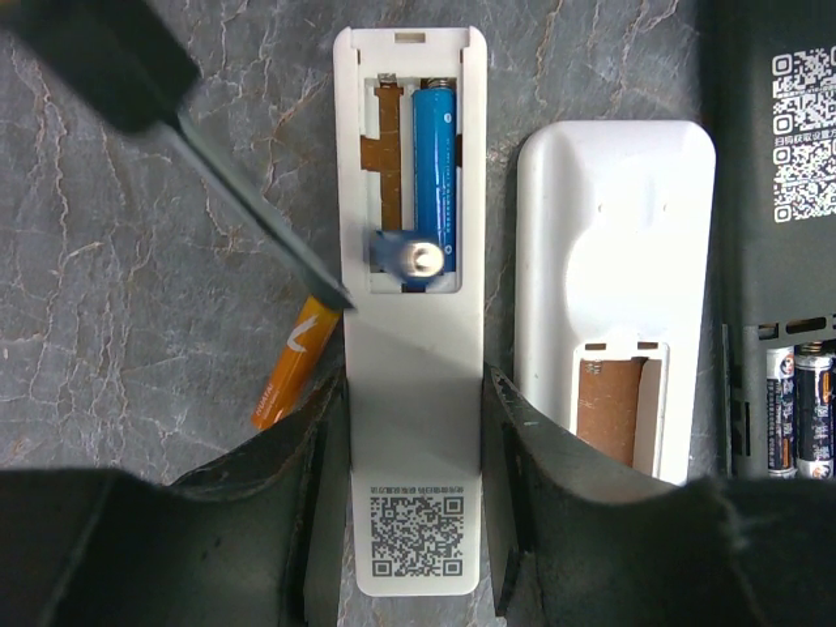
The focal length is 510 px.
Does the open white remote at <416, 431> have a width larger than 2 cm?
yep
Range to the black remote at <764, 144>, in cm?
It's roughly 12.7 cm from the lens.
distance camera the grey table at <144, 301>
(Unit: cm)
I'd say 14.6 cm.
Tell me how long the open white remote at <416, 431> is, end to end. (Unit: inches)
Estimated 5.8 in.
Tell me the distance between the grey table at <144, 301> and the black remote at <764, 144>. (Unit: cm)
Estimated: 17.2 cm.
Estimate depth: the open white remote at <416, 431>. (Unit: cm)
Looks like 13.3 cm.
